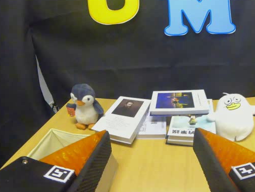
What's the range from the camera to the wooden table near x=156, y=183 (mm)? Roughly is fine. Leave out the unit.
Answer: 444
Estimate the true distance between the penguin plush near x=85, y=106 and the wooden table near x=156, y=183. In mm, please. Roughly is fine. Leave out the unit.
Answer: 425
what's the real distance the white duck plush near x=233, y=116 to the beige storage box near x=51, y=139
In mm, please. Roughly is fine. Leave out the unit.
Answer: 599
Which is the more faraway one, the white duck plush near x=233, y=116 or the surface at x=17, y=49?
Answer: surface at x=17, y=49
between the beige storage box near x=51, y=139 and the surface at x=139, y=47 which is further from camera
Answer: surface at x=139, y=47
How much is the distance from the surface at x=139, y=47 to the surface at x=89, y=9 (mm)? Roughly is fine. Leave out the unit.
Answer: 373
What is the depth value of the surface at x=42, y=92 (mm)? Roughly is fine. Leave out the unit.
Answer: 1182
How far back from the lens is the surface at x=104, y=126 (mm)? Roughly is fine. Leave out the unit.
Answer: 635
